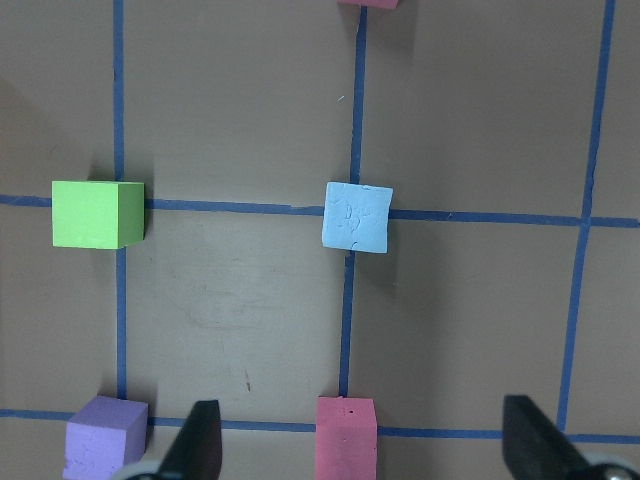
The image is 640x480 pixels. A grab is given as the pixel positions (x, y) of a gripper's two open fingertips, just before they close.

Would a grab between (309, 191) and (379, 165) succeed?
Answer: No

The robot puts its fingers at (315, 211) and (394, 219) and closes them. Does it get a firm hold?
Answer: Yes

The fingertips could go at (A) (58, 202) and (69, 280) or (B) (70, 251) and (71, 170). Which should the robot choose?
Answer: B

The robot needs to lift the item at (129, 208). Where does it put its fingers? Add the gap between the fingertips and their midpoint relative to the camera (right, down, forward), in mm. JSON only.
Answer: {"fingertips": [[108, 252], [109, 172]], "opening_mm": 87, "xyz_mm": [-233, -28, 500]}

